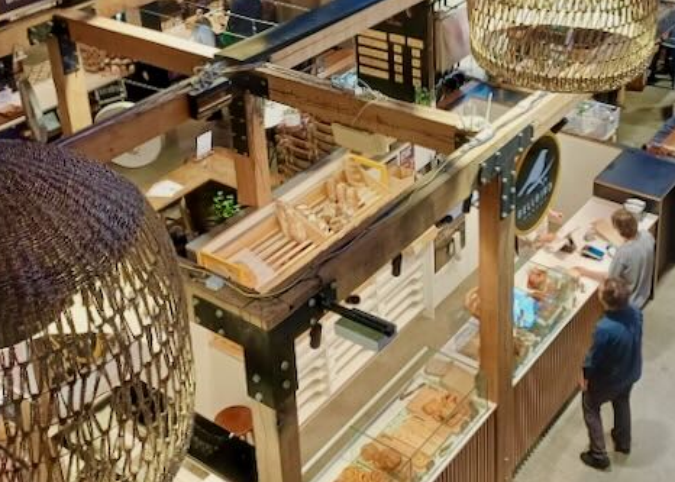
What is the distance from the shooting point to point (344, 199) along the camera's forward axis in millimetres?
6976

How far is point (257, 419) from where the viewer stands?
166 inches

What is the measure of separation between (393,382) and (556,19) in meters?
2.71

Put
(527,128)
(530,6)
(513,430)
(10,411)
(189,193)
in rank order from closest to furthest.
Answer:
(10,411)
(530,6)
(527,128)
(513,430)
(189,193)

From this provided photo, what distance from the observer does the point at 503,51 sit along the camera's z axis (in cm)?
382

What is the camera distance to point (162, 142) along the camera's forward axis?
8.71 metres

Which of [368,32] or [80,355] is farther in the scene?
[368,32]

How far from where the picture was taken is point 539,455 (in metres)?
6.71

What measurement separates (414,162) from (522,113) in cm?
229

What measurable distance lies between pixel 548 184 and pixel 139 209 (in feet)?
14.3

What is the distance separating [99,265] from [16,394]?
1.02 feet

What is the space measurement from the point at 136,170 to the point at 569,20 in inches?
222

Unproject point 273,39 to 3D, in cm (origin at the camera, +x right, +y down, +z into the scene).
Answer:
(-35, -110, 571)

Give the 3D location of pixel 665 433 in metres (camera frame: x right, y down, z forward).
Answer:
(2.12, 1.24, 6.81)

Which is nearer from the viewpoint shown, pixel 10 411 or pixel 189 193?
pixel 10 411

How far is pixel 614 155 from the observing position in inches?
332

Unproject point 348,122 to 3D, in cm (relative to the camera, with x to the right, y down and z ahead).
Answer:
(5, -58, 510)

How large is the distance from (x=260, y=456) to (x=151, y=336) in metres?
2.54

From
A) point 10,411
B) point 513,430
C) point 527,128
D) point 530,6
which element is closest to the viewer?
point 10,411

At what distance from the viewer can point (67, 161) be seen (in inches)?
77.9

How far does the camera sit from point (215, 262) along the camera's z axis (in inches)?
242

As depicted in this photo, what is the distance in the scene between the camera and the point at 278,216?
6.58 meters

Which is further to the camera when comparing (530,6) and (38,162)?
(530,6)
